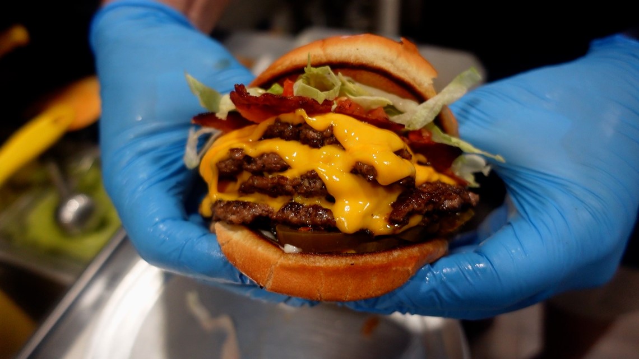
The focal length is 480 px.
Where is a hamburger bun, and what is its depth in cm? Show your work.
Pixel: (338, 264)
Endpoints: (300, 297), (383, 38)
Size in the image = sqrt((383 - 300)^2 + (297 - 38)^2) = 272 px
Physical size ≈ 12.3 cm
Distance = focal length * physical size / size in the image = 480 * 12.3 / 272 = 21.7 cm
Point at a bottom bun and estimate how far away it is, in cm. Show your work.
Pixel: (323, 266)
Endpoints: (222, 251), (442, 255)
Size in the image = sqrt((442 - 222)^2 + (255 - 251)^2) = 220 px
Physical size ≈ 9.4 cm
Distance = focal length * physical size / size in the image = 480 * 9.4 / 220 = 20.5 cm
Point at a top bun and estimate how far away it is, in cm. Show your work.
Pixel: (364, 66)
Endpoints: (278, 59), (433, 78)
Size in the image = sqrt((433 - 278)^2 + (78 - 59)^2) = 156 px
Physical size ≈ 7.3 cm
Distance = focal length * physical size / size in the image = 480 * 7.3 / 156 = 22.5 cm
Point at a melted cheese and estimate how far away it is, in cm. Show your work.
Pixel: (328, 167)
Endpoints: (204, 158), (453, 182)
Size in the image = sqrt((453 - 204)^2 + (182 - 158)^2) = 250 px
Physical size ≈ 11.1 cm
Distance = focal length * physical size / size in the image = 480 * 11.1 / 250 = 21.3 cm
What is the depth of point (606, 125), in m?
0.25
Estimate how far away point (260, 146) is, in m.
0.22
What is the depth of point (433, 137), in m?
0.23
